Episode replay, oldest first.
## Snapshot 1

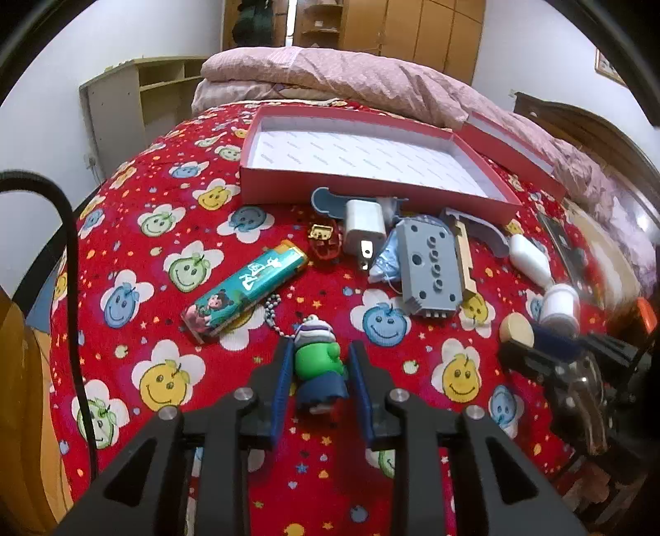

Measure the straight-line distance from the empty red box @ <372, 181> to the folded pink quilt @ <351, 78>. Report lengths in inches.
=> Roughly 27.3 inches.
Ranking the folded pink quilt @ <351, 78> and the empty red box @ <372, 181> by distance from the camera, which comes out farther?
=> That would be the folded pink quilt.
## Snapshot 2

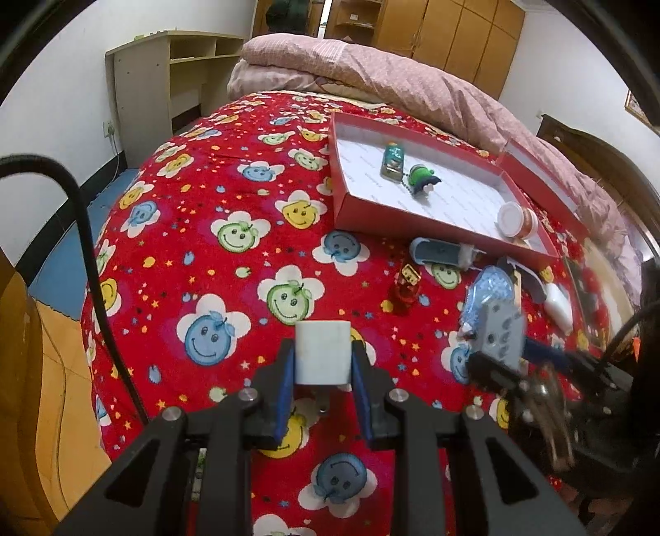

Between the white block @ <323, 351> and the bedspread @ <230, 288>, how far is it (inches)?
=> It's about 2.7 inches.
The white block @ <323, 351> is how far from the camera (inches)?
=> Estimated at 4.2 inches.
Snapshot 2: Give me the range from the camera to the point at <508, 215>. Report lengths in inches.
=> Close to 8.8 inches.
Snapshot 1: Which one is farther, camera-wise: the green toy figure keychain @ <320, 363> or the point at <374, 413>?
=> I think the green toy figure keychain @ <320, 363>.
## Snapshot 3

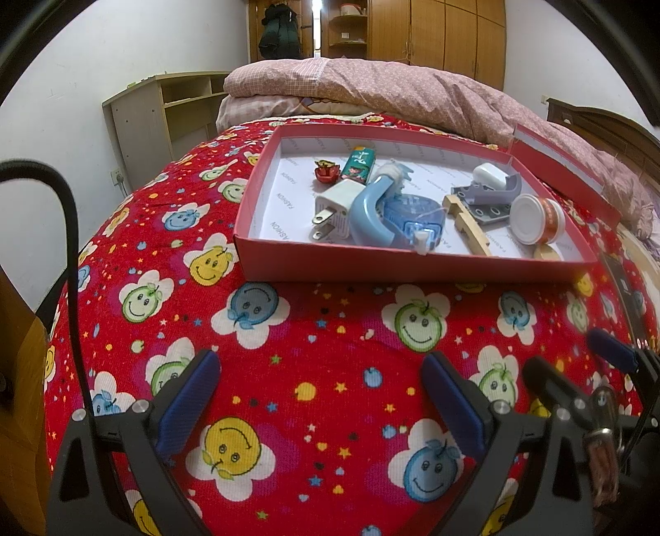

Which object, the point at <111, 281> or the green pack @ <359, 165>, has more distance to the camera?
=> That's the green pack @ <359, 165>.
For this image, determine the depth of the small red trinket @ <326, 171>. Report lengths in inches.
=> 7.4 inches from the camera.
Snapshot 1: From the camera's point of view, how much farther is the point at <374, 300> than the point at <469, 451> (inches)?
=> The point at <374, 300> is farther by 3.8 inches.
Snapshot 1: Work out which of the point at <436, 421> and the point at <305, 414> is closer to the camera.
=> Closer: the point at <436, 421>
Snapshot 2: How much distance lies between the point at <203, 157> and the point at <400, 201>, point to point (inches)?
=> My estimate is 7.6 inches.
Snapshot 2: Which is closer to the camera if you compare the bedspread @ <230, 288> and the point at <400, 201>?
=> It looks like the bedspread @ <230, 288> is nearer.
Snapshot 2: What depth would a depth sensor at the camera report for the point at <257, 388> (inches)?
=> Roughly 3.3 inches.
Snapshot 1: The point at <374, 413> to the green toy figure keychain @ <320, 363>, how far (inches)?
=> The distance is about 1.5 inches.
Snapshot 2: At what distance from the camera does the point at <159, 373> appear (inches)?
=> About 4.2 inches.
